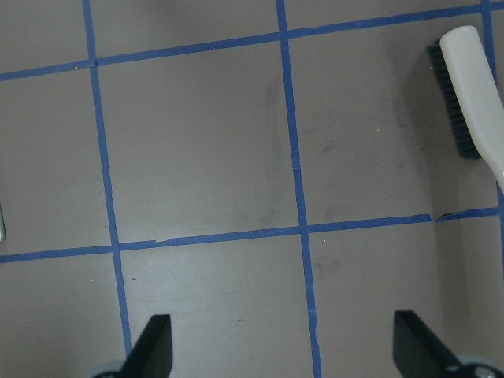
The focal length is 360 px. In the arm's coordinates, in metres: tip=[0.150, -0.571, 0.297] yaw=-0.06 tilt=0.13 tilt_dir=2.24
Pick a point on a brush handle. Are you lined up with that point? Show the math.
Brush handle: pixel (471, 78)
Going straight down, the gripper lands at: (284, 235)
Gap right in the image ≈ 0.197 m
Gap up in the image ≈ 0.171 m
Image right, in the arm's axes = (cos(yaw), sin(yaw)) = (cos(-0.06), sin(-0.06)) = (0.998, -0.060)
Image up, in the arm's axes = (-sin(yaw), cos(yaw)) = (0.060, 0.998)
Move = gap right · image right + gap up · image up = 0.197 · (0.998, -0.060) + 0.171 · (0.060, 0.998) = (0.207, 0.159) m
Goal = tip + move = (0.150, -0.571) + (0.207, 0.159) = (0.357, -0.412) m
Distance to move = √(0.207² + 0.159²) = 0.261 m
Lined up (within 0.02 m)? 0.261 ≥ 0.02, so no
